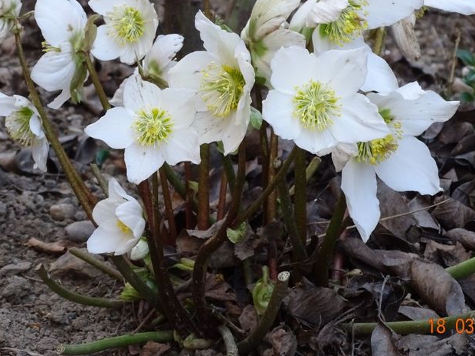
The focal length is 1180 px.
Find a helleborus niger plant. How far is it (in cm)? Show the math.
Pixel: (227, 110)
Opposite edges: (8, 133), (456, 102)
Size in pixels = √((456 − 8)² + (133 − 102)²) = 449 px
Real size ≈ 25.8 cm
Distance = focal length × real size / size in pixels = 1180 × 25.8 / 449 = 67.8 cm
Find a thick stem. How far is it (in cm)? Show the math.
Pixel: (54, 139)
Opposite edges: (18, 24), (93, 222)
Size in pixels = √((93 − 18)² + (222 − 24)²) = 212 px
Real size ≈ 13.1 cm
Distance = focal length × real size / size in pixels = 1180 × 13.1 / 212 = 72.9 cm
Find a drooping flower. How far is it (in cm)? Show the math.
Pixel: (392, 152)
Opposite edges: (352, 220), (430, 91)
Size in pixels = √((430 − 352)² + (220 − 91)²) = 151 px
Real size ≈ 8.5 cm
Distance = focal length × real size / size in pixels = 1180 × 8.5 / 151 = 66.4 cm
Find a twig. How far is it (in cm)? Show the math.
Pixel: (113, 343)
Opposite edges: (57, 352), (173, 334)
Size in pixels = √((173 − 57)² + (352 − 334)²) = 117 px
Real size ≈ 7.2 cm
Distance = focal length × real size / size in pixels = 1180 × 7.2 / 117 = 72.6 cm
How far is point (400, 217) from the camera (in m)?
0.820
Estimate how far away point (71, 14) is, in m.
0.699
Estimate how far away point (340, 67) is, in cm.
62.1
